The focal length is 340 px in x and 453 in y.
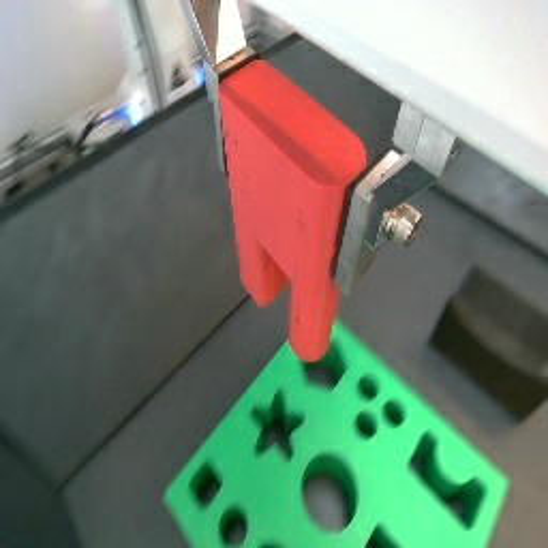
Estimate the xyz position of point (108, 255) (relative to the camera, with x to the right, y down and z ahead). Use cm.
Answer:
(-18.6, -1.8, 38.9)

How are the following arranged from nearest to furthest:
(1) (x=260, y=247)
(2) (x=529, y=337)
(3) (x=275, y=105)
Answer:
(3) (x=275, y=105)
(1) (x=260, y=247)
(2) (x=529, y=337)

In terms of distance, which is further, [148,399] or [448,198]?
[448,198]

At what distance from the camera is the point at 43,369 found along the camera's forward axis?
356 mm

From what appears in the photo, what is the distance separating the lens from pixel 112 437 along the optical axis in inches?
15.42

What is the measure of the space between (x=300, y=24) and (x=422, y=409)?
33.9 cm

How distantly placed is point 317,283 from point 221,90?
0.236 feet

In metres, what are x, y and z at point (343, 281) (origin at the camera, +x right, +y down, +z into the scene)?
(0.031, 0.002, 0.135)

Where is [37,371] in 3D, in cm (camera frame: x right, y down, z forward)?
(-24.5, 7.6, 35.3)

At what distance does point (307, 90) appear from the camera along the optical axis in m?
0.532

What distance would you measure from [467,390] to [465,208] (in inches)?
10.39

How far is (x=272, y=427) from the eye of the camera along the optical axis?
15.24 inches

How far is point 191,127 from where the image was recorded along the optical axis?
0.441m

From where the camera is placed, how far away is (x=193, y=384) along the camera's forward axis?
1.386 feet

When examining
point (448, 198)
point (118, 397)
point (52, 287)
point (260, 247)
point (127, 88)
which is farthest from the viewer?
point (127, 88)

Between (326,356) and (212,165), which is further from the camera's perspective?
(212,165)

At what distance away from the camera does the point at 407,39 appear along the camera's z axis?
0.068 meters

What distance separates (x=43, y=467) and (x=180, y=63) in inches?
19.43

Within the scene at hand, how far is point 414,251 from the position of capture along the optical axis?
0.521 m

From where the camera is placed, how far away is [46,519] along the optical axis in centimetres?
32.2

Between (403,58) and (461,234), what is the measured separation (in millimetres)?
547

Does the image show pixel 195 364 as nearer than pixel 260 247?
No

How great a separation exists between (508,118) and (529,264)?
1.857 ft
